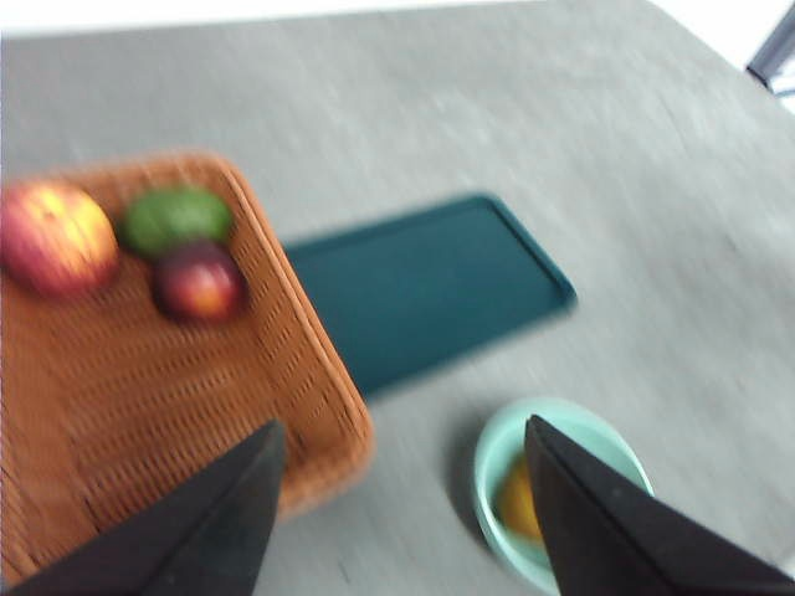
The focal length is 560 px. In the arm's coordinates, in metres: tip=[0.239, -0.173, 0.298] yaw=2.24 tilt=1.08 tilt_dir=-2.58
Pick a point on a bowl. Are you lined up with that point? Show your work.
Bowl: pixel (501, 441)
Where the gripper would land if lowered vertically: below the picture
Offset right in the picture ~ 0.116 m
Offset up in the picture ~ 0.130 m
Picture right, in the arm's axes = (cos(yaw), sin(yaw)) = (cos(2.24), sin(2.24)) = (-0.620, 0.784)
Picture up, in the arm's axes = (-sin(yaw), cos(yaw)) = (-0.784, -0.620)
Move = offset right * picture right + offset up * picture up = 0.116 * (-0.620, 0.784) + 0.130 * (-0.784, -0.620) = (-0.174, 0.010) m
Target = tip + move = (0.239, -0.173) + (-0.174, 0.010) = (0.065, -0.163) m
Distance to move = sqrt((-0.174)**2 + 0.010**2) = 0.174 m
Lined up (within 0.02 m)? 0.174 >= 0.02, so no
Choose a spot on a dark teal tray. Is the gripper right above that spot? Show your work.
Dark teal tray: pixel (413, 291)
Where the gripper would land if lowered vertically: below the picture
Offset right in the picture ~ 0.054 m
Offset up in the picture ~ 0.273 m
Picture right, in the arm's axes = (cos(yaw), sin(yaw)) = (cos(2.24), sin(2.24)) = (-0.620, 0.784)
Picture up, in the arm's axes = (-sin(yaw), cos(yaw)) = (-0.784, -0.620)
Move = offset right * picture right + offset up * picture up = 0.054 * (-0.620, 0.784) + 0.273 * (-0.784, -0.620) = (-0.248, -0.127) m
Target = tip + move = (0.239, -0.173) + (-0.248, -0.127) = (-0.009, -0.300) m
Distance to move = sqrt((-0.248)**2 + (-0.127)**2) = 0.279 m
Lined up (within 0.02 m)? 0.279 >= 0.02, so no
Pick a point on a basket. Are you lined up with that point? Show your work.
Basket: pixel (126, 397)
Where the gripper would land if lowered vertically: below the picture
Offset right in the picture ~ -0.144 m
Offset up in the picture ~ 0.139 m
Picture right, in the arm's axes = (cos(yaw), sin(yaw)) = (cos(2.24), sin(2.24)) = (-0.620, 0.784)
Picture up, in the arm's axes = (-sin(yaw), cos(yaw)) = (-0.784, -0.620)
Move = offset right * picture right + offset up * picture up = -0.144 * (-0.620, 0.784) + 0.139 * (-0.784, -0.620) = (-0.020, -0.199) m
Target = tip + move = (0.239, -0.173) + (-0.020, -0.199) = (0.219, -0.372) m
Distance to move = sqrt((-0.020)**2 + (-0.199)**2) = 0.200 m
Lined up (within 0.02 m)? 0.200 >= 0.02, so no
